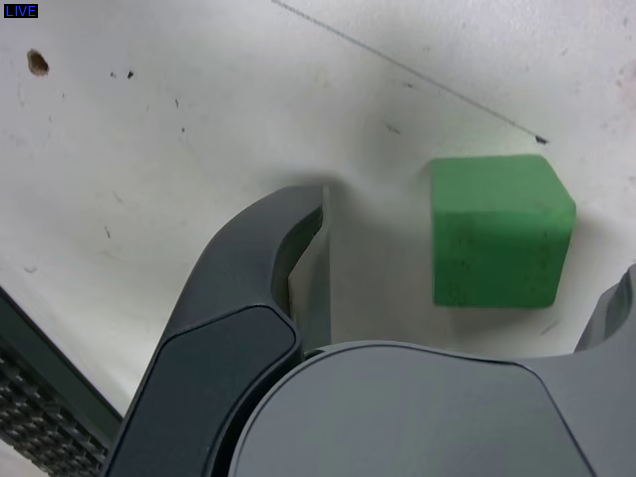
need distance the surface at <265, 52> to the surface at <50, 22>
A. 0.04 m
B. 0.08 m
B. 0.08 m

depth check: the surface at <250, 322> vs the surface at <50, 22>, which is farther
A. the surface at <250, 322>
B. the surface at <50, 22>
B. the surface at <50, 22>

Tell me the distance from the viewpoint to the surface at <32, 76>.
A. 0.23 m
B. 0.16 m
B. 0.16 m

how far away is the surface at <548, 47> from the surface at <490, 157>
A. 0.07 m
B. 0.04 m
B. 0.04 m

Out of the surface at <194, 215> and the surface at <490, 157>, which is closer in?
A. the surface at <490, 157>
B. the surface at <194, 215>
A. the surface at <490, 157>

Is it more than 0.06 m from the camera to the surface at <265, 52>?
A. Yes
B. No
A. Yes

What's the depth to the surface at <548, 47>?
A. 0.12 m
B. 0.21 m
A. 0.12 m

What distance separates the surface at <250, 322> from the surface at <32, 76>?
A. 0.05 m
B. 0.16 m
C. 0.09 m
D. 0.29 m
B. 0.16 m

